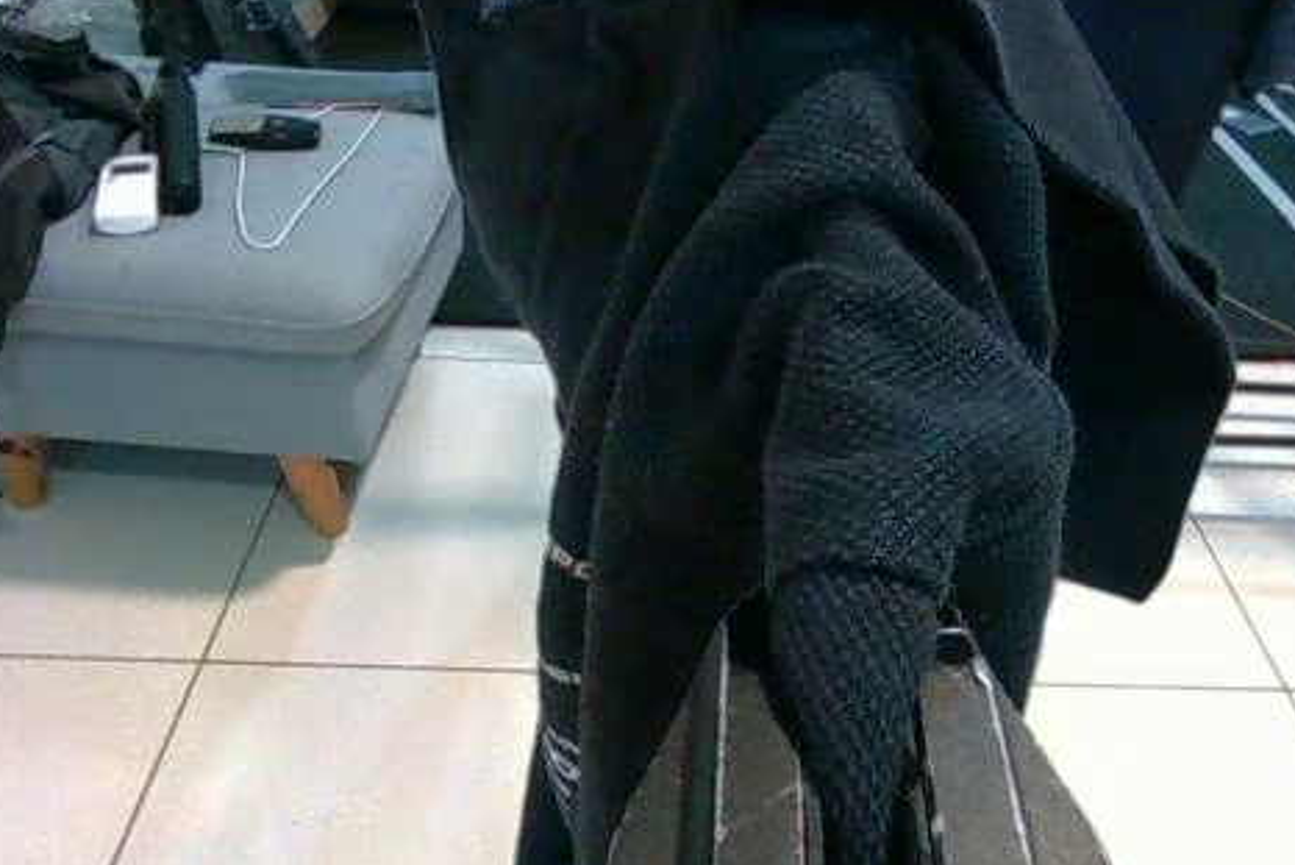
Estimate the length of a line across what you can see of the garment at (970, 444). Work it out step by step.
Actual size: about 9.9 cm
Opposite edges: (558, 477), (1211, 425)
Apparent size = sqrt((1211 - 558)^2 + (477 - 425)^2) = 655 px
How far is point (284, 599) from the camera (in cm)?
109.5
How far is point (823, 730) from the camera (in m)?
0.074
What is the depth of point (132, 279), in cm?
92.5
